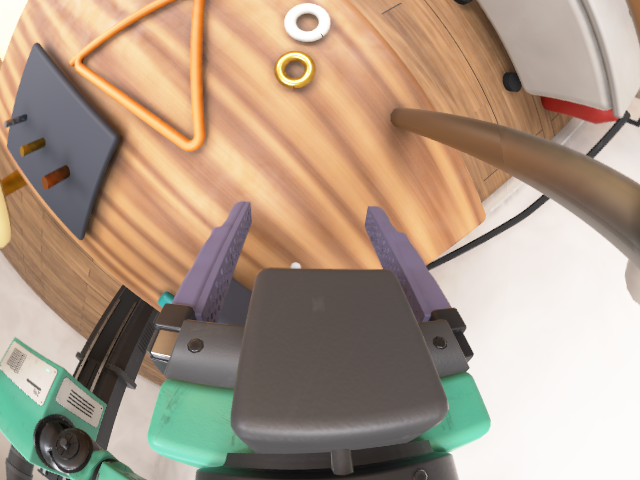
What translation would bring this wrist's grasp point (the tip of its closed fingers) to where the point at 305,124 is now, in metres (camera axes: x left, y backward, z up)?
(0.008, -0.078, 0.109)

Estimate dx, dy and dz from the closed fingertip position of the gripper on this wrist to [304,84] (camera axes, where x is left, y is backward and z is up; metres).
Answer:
(0.008, -0.046, 0.142)

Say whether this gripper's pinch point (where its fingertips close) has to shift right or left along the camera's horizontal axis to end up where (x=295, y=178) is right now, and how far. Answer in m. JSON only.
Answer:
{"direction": "left", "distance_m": 0.021}

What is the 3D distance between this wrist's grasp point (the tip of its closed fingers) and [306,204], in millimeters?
133

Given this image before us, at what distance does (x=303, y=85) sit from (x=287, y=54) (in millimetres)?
39

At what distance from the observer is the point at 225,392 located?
0.143ft

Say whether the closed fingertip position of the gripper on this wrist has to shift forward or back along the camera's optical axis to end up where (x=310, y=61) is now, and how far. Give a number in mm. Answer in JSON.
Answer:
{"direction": "forward", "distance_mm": 31}

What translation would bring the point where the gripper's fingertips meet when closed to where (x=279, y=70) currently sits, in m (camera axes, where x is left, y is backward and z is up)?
(0.034, -0.034, 0.154)

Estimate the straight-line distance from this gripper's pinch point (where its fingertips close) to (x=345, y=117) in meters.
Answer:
0.14

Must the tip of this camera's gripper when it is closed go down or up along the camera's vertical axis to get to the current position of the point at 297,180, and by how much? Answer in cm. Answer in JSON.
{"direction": "up", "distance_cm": 5.2}

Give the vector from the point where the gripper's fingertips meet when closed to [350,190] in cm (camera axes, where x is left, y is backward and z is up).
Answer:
(-4.5, -12.4, 4.3)

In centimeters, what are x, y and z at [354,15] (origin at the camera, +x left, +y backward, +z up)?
(-3.7, -17.8, 24.1)

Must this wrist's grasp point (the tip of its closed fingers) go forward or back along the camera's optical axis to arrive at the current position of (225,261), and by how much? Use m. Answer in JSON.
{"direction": "back", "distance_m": 0.062}

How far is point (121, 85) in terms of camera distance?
18.6cm

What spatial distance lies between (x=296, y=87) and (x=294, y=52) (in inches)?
1.55

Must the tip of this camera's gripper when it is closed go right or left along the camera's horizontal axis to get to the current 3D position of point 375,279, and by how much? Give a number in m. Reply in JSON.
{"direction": "right", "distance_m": 0.019}

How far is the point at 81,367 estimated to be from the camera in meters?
0.34

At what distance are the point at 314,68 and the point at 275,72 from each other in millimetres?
40

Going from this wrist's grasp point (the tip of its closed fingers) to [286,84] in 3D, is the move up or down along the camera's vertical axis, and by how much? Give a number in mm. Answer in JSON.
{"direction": "up", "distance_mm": 142}

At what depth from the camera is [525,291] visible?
2.424 feet
